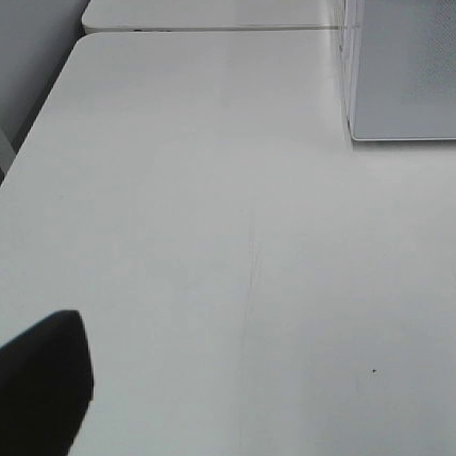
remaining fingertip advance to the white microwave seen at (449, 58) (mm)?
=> 371 millimeters
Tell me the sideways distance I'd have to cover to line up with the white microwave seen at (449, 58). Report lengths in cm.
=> right 13.8 centimeters
